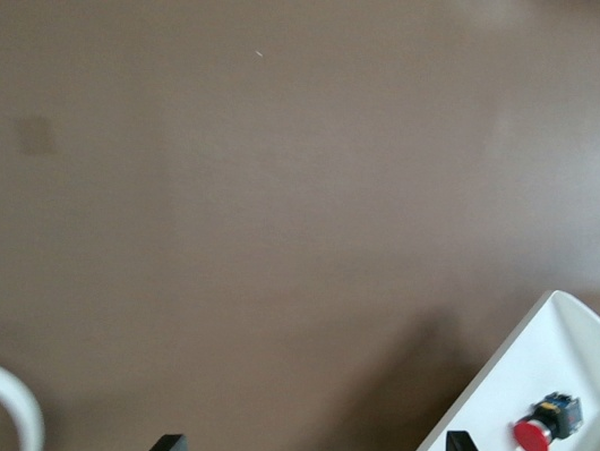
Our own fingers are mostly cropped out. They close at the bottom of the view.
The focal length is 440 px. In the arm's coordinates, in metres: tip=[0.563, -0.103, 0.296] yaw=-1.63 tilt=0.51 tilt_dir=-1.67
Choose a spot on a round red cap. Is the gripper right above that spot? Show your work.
Round red cap: at (530, 433)
Spot straight below the gripper: (183, 313)
Gap right in the picture: about 0.299 m
Gap up in the picture: about -0.129 m
Picture right, in the arm's axes = (cos(yaw), sin(yaw)) = (cos(-1.63), sin(-1.63)) = (-0.059, -0.998)
Picture up, in the arm's axes = (-sin(yaw), cos(yaw)) = (0.998, -0.059)
Move = gap right * picture right + gap up * picture up = 0.299 * (-0.059, -0.998) + (-0.129) * (0.998, -0.059) = (-0.146, -0.291) m
Target = tip + move = (0.563, -0.103) + (-0.146, -0.291) = (0.417, -0.394) m
Length of the move = sqrt((-0.146)^2 + (-0.291)^2) = 0.326 m
Lined up (within 0.02 m)? 0.326 >= 0.02, so no
